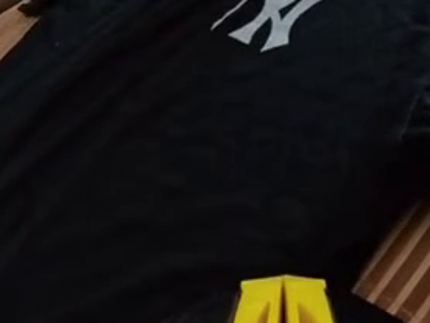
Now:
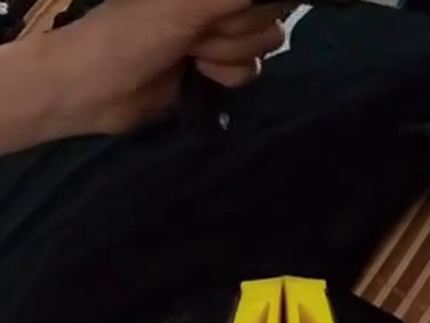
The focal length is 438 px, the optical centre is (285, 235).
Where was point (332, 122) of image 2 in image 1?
[327, 126]
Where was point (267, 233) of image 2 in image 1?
[256, 231]
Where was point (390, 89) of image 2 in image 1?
[387, 99]
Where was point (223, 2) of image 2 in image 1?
moved
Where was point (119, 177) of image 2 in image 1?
[99, 161]
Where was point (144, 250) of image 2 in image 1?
[124, 239]
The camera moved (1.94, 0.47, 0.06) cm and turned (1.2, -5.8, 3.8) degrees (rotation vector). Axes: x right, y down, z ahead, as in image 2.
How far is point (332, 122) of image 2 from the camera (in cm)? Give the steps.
Match in image 1: (327, 126)
Lens distortion: small
Corrected for the turn = (327, 126) rotated by (-1.2, 5.8, -3.8) degrees = (365, 130)
Parallax in x = 365 − 332 = 33 px
Pixels from centre = 365 − 285 = 80 px
Depth = (focal length × move right − pixels from centre × move ahead) / parallax = (438 × 1.94 − 80 × 0.06) / 33 = (849.72 − 4.8) / 33 = 844.92 / 33 = 25.6 cm
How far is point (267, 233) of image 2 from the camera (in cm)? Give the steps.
Match in image 1: (256, 231)
Lens distortion: small
Corrected for the turn = (256, 231) rotated by (-1.2, 5.8, -3.8) degrees = (300, 241)
Parallax in x = 300 − 267 = 33 px
Pixels from centre = 300 − 285 = 15 px
Depth = (focal length × move right − pixels from centre × move ahead) / parallax = (438 × 1.94 − 15 × 0.06) / 33 = (849.72 − 0.9) / 33 = 848.82 / 33 = 25.7 cm
